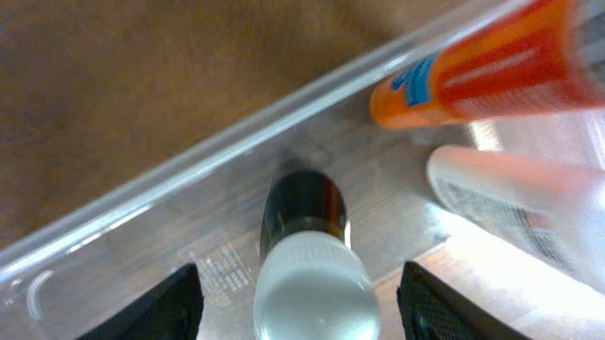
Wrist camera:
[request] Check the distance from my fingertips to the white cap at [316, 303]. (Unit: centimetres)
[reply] The white cap at [316, 303] is 1.8 cm away.
